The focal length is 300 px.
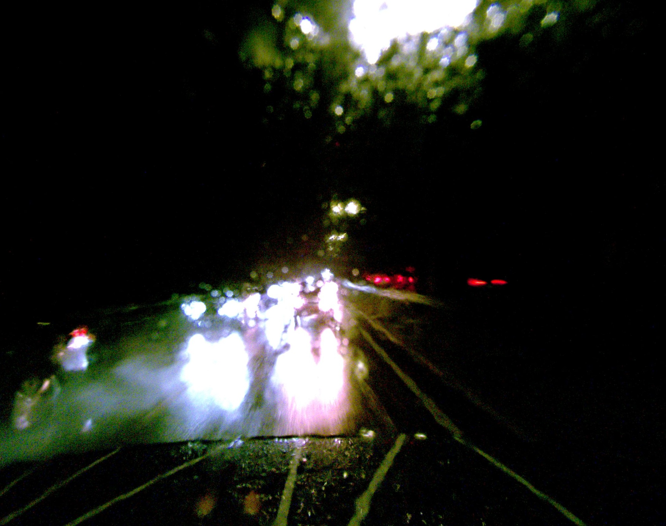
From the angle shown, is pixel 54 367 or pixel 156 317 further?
pixel 156 317

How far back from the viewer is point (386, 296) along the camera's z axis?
45.8 ft

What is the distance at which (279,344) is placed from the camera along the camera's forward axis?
7.55 meters

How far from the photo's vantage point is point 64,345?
2.74 metres

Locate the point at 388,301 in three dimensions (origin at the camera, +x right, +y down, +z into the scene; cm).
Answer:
(251, 176, 1399)

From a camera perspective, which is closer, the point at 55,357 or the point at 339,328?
the point at 55,357

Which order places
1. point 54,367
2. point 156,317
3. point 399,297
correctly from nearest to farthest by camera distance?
point 54,367, point 399,297, point 156,317

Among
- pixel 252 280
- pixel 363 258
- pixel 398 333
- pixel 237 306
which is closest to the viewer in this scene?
pixel 398 333

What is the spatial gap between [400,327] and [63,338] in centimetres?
768

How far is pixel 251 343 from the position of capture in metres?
7.75

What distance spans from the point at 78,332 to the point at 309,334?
332 inches

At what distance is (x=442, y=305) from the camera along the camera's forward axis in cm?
853

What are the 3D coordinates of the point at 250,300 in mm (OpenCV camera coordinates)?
(-3348, 1496, 12018)

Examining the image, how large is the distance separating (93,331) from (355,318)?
9622 millimetres

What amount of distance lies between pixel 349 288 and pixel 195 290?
15.5 metres

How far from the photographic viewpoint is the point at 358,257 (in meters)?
23.7

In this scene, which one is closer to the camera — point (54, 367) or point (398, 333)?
point (54, 367)

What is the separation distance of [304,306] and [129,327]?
8054mm

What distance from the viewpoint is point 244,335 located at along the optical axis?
9.04 meters

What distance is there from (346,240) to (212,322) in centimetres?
3067

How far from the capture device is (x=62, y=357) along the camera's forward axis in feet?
8.73

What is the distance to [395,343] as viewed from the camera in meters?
7.10

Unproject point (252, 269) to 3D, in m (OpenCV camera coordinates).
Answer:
(-15.76, 1.30, 57.70)
